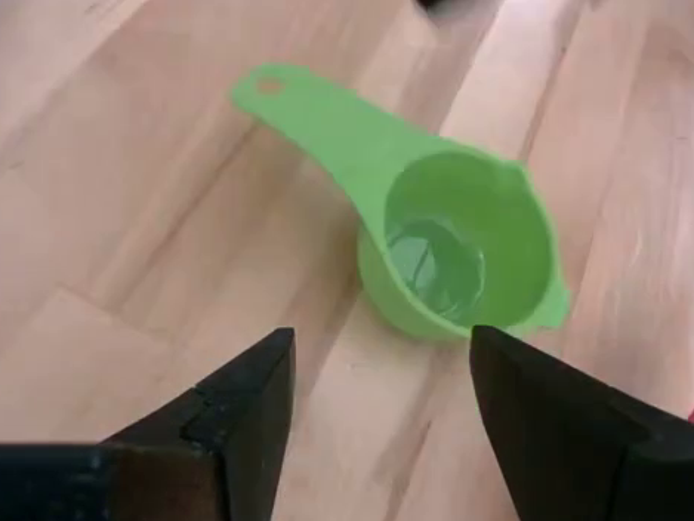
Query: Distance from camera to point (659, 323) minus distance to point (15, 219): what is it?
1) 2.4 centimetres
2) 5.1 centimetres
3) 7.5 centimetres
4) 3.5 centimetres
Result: 3
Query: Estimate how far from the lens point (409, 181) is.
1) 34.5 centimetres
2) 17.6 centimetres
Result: 2
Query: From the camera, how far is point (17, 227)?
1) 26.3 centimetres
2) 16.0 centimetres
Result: 2
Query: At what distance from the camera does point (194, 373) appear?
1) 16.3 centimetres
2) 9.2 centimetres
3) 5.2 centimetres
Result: 1
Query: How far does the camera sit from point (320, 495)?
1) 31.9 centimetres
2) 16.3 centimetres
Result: 2
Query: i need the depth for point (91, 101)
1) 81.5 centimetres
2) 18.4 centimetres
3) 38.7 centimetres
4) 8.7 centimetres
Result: 2
